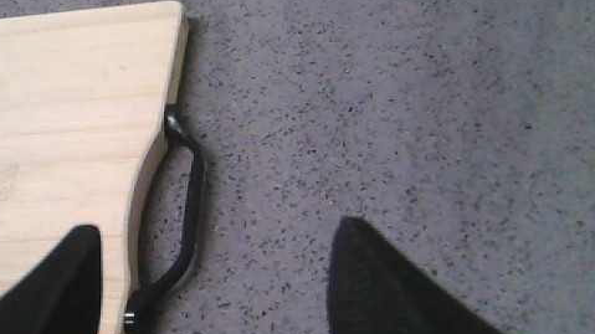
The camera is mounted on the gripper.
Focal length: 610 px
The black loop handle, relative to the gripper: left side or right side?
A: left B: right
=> A: left
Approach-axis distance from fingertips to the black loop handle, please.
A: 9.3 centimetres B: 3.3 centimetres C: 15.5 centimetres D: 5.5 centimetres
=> A: 9.3 centimetres
